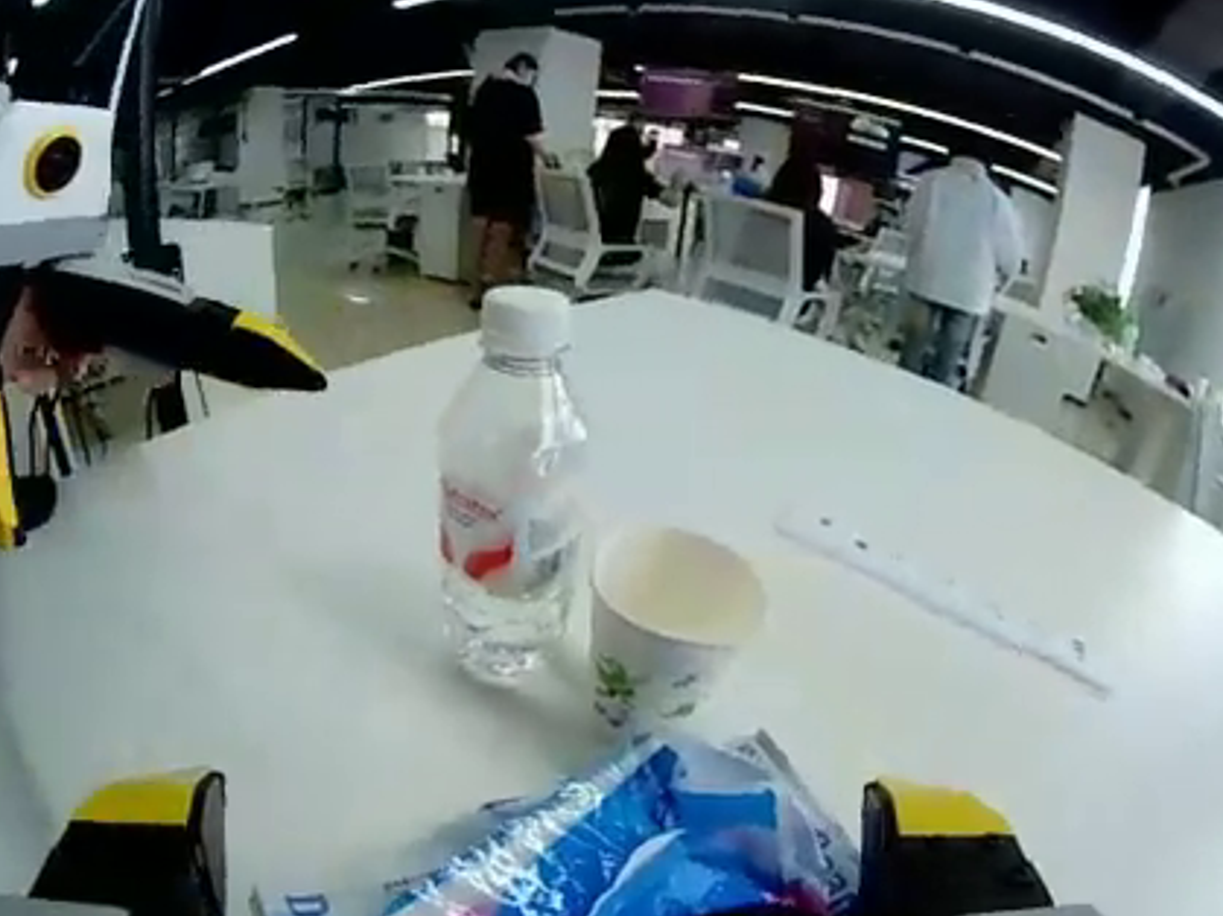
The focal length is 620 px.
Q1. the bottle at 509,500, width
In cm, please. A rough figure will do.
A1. 5 cm.

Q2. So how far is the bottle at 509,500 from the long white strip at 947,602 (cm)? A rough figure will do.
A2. 33 cm.

